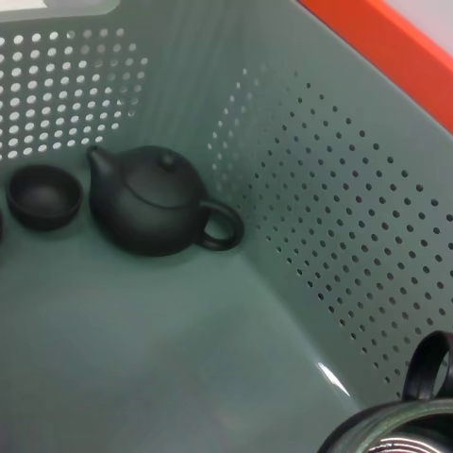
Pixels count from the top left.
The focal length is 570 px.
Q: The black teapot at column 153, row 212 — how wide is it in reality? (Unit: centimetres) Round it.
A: Approx. 9cm.
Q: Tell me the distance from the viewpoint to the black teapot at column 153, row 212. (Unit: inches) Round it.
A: Approx. 14in.
